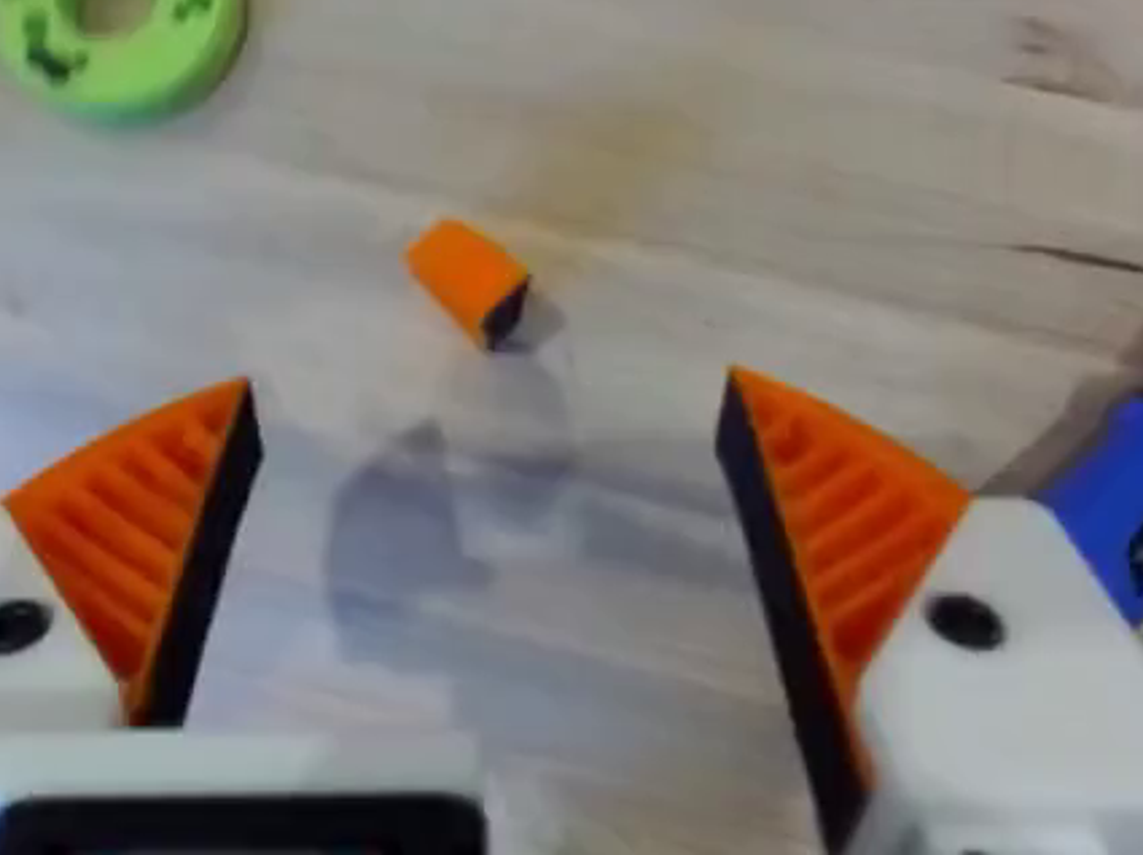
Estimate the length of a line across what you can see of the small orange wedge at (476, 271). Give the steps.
True size ≈ 2.3 cm
Opposite edges: (444, 304), (501, 247)
Size in pixels = √((501 − 444)² + (304 − 247)²) = 81 px
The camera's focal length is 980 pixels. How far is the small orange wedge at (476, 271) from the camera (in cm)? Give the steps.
Distance from the camera = focal length × true size ÷ size in pixels = 980 × 2.3 ÷ 81 = 27.8 cm
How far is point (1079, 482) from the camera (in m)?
0.320
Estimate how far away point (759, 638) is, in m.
0.345
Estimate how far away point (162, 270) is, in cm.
36.1
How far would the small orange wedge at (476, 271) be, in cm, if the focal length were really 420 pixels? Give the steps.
Distance from the camera = focal length × true size ÷ size in pixels = 420 × 2.3 ÷ 81 = 11.9 cm
